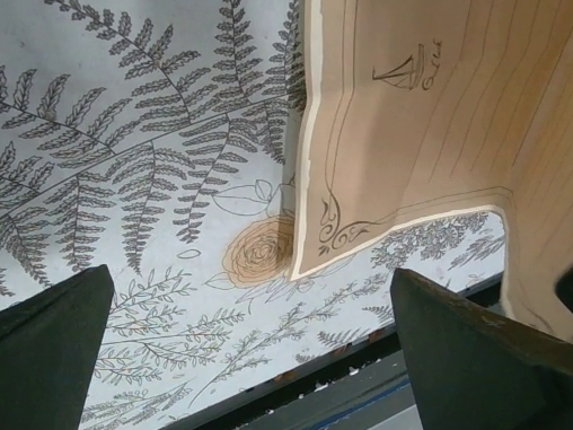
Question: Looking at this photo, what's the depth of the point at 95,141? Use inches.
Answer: Depth: 5 inches.

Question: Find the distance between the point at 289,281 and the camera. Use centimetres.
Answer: I'd say 23 centimetres.

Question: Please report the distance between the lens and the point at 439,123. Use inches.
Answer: Roughly 8 inches.

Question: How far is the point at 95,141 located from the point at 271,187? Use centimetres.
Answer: Around 7 centimetres, point to point.

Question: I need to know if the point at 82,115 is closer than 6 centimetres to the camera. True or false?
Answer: false

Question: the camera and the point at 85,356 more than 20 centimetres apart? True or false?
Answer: false

